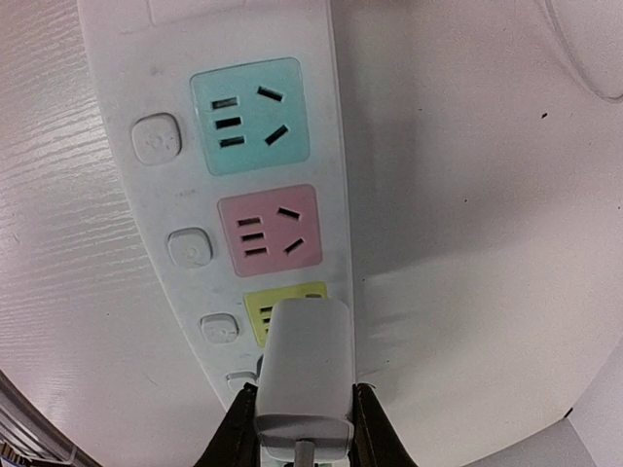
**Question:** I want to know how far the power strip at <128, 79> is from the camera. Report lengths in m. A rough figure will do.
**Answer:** 0.09

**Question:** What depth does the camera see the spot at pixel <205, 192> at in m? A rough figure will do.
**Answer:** 0.11

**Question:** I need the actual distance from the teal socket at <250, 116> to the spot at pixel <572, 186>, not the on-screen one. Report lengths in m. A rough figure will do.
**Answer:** 0.20

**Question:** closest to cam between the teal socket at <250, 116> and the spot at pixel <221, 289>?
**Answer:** teal socket at <250, 116>

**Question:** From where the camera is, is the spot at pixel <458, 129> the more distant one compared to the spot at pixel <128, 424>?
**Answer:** No.

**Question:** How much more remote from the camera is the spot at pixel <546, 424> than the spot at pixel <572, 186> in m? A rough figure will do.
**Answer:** 0.25

